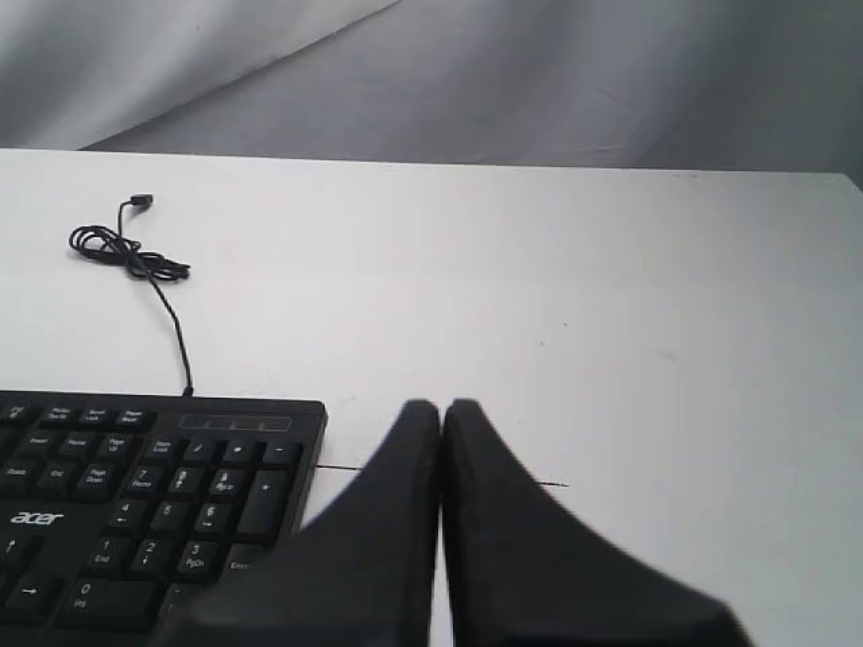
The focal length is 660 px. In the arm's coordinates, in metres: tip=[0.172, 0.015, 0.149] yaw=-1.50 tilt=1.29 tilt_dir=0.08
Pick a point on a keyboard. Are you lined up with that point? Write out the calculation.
Keyboard: at (142, 499)
Going straight down, the gripper lands: below the image
Offset right in the image ≈ -0.131 m
Offset up in the image ≈ 0.112 m
Image right, in the arm's axes = (cos(yaw), sin(yaw)) = (cos(-1.50), sin(-1.50)) = (0.071, -0.997)
Image up, in the arm's axes = (-sin(yaw), cos(yaw)) = (0.997, 0.071)
Move = offset right × image right + offset up × image up = -0.131 × (0.071, -0.997) + 0.112 × (0.997, 0.071) = (0.102, 0.139) m
Target = tip + move = (0.172, 0.015) + (0.102, 0.139) = (0.274, 0.154) m
Length of the move = √(0.102² + 0.139²) = 0.172 m
Lined up (within 0.02 m)? 0.172 ≥ 0.02, so no
